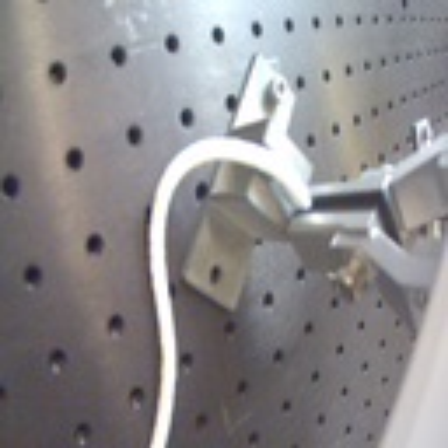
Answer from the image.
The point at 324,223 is 0.056 m above the tabletop.
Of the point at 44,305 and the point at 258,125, the point at 44,305 is lower.
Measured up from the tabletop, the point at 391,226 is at 0.073 m.
